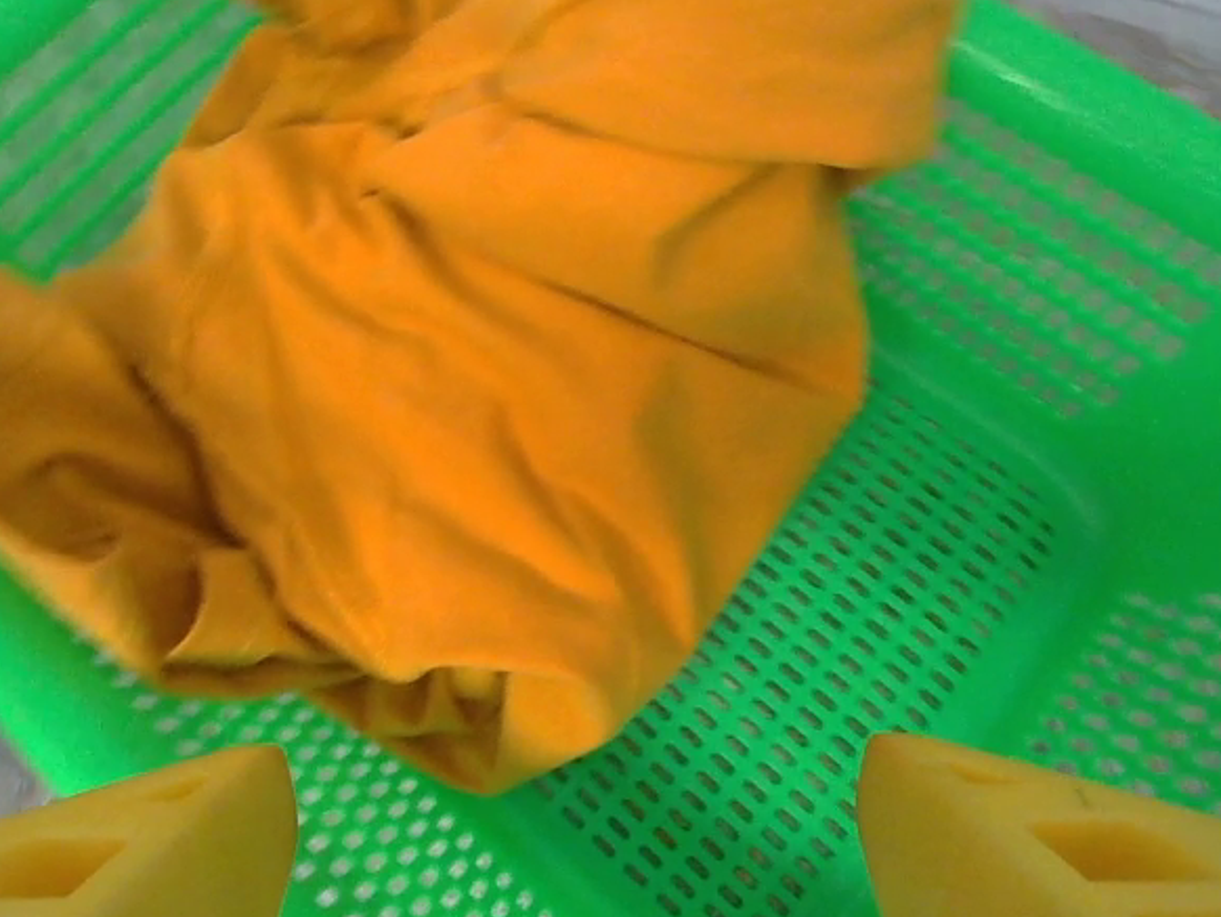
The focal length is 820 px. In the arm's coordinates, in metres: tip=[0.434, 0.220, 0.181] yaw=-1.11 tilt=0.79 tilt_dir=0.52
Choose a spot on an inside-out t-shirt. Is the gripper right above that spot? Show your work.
Inside-out t-shirt: at (523, 387)
Spot straight below the gripper: (612, 773)
Offset right in the picture ≈ -0.018 m
Offset up in the picture ≈ 0.098 m
Picture right, in the arm's axes = (cos(yaw), sin(yaw)) = (cos(-1.11), sin(-1.11)) = (0.445, -0.896)
Picture up, in the arm's axes = (-sin(yaw), cos(yaw)) = (0.896, 0.445)
Move = offset right × picture right + offset up × picture up = -0.018 × (0.445, -0.896) + 0.098 × (0.896, 0.445) = (0.080, 0.060) m
Goal = tip + move = (0.434, 0.220) + (0.080, 0.060) = (0.514, 0.280) m
Distance to move = √(0.080² + 0.060²) = 0.100 m
Lined up (within 0.02 m)? 0.100 ≥ 0.02, so no
